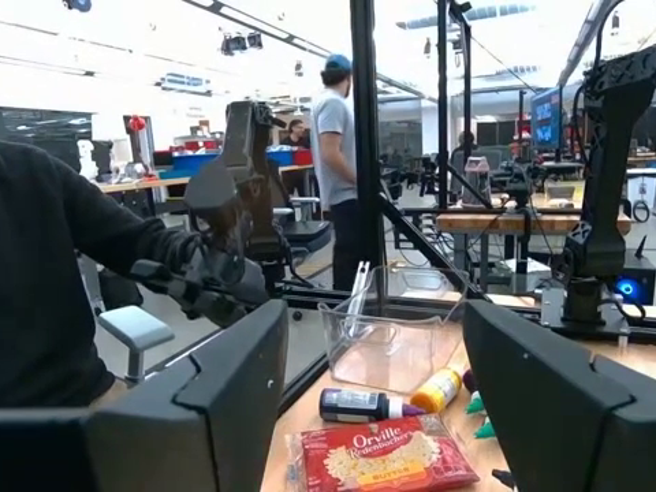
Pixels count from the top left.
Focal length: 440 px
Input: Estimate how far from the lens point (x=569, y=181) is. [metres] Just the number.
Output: 2.150
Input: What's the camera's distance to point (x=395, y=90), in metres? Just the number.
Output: 5.102
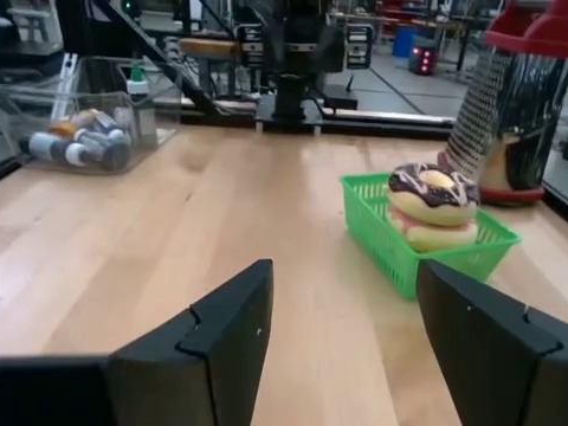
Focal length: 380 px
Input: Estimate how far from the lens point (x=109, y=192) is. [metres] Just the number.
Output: 0.472
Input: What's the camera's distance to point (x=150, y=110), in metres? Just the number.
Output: 0.573
